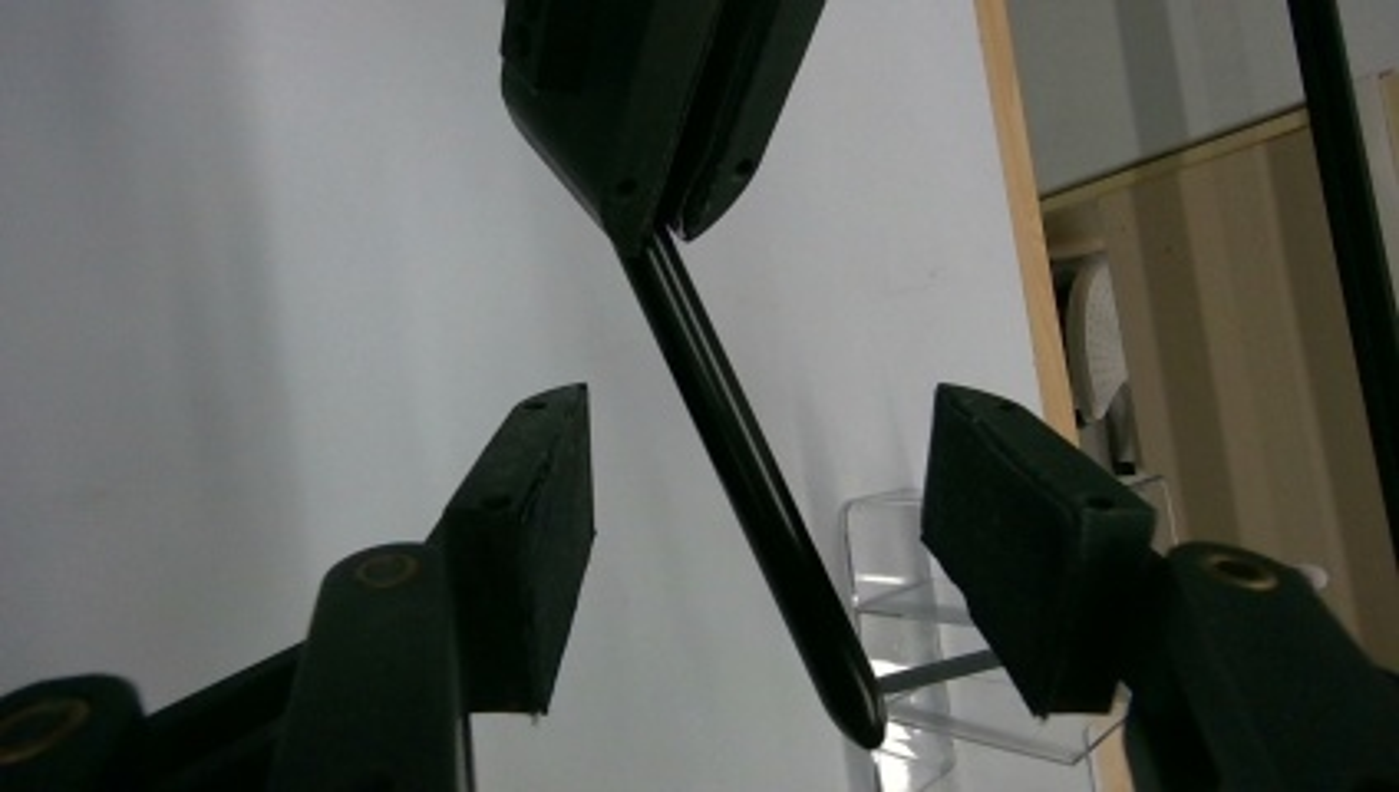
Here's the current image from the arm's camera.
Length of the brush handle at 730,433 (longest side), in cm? 7
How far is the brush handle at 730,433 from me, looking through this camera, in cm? 9
